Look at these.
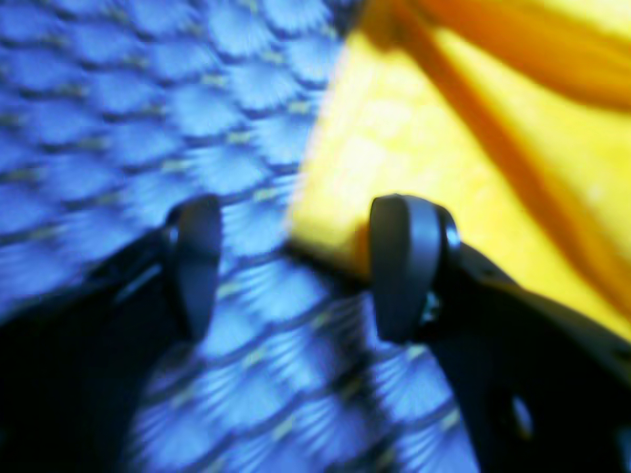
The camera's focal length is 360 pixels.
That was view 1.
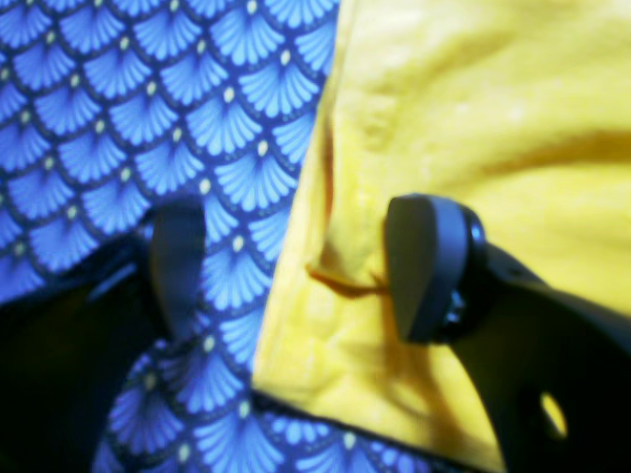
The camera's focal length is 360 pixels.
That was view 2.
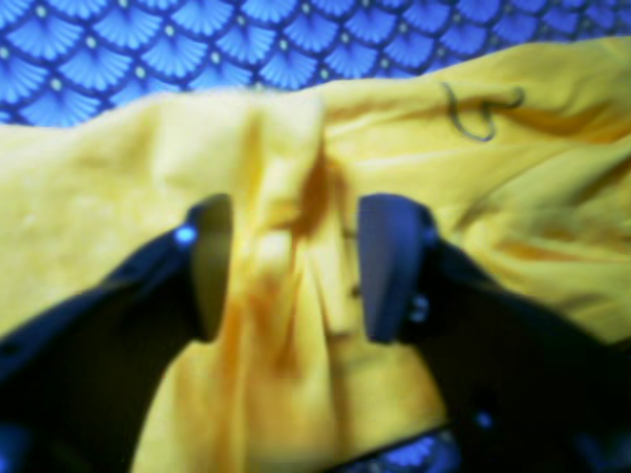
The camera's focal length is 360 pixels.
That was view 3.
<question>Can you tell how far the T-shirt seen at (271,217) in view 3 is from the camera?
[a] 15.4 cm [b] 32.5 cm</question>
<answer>a</answer>
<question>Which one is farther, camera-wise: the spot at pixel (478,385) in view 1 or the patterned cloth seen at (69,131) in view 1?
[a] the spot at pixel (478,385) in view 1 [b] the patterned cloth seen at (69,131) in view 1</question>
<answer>b</answer>
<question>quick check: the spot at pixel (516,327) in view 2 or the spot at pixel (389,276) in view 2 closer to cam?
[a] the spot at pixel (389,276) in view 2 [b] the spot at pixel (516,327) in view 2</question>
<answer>b</answer>
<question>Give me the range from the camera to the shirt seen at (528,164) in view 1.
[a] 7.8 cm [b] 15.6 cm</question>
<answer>b</answer>
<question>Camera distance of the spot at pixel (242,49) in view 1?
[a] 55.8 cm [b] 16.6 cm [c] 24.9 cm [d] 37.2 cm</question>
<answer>b</answer>
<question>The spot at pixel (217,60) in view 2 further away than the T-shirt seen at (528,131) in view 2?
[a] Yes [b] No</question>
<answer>a</answer>
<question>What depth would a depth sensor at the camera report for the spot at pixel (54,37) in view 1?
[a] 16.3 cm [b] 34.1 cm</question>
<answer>a</answer>
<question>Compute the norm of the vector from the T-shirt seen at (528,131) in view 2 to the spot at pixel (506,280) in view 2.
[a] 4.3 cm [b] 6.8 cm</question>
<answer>b</answer>
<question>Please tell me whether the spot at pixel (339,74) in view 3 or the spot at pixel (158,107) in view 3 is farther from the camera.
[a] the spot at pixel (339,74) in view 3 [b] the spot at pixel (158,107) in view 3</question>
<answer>a</answer>
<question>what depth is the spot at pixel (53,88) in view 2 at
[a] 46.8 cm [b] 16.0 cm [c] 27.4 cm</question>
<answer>b</answer>
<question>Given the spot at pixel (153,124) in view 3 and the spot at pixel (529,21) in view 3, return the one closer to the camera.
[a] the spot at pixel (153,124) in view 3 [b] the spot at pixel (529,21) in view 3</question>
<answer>a</answer>
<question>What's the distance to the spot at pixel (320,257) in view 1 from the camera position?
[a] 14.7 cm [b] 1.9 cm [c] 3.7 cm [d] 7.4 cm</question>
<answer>a</answer>
